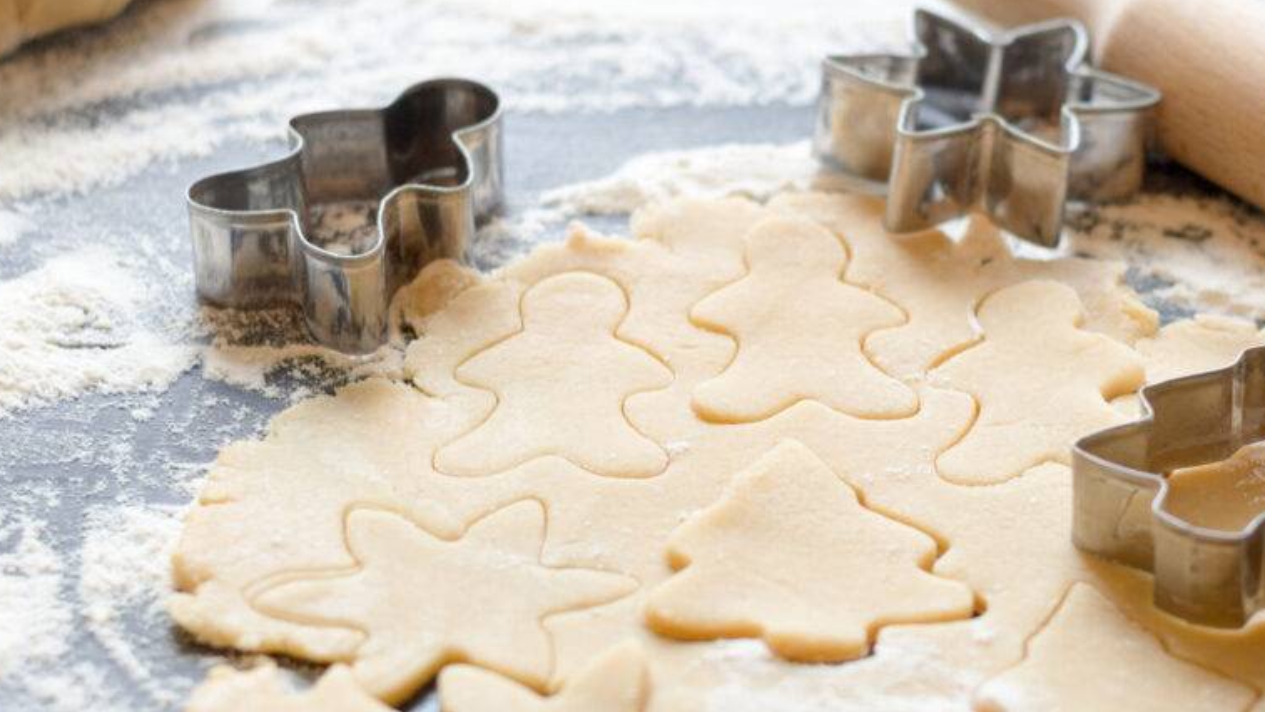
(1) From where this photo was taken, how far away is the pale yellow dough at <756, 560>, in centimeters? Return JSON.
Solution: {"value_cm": 50.9}
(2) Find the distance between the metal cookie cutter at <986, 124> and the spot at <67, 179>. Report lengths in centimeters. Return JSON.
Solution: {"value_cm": 20.4}
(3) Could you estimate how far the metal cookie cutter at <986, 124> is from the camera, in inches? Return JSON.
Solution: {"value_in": 23.8}
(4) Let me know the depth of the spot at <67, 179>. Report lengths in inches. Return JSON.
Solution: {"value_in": 24.2}
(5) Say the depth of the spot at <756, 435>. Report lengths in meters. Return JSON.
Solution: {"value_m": 0.540}
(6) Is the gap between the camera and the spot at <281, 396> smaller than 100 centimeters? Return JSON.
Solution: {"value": true}
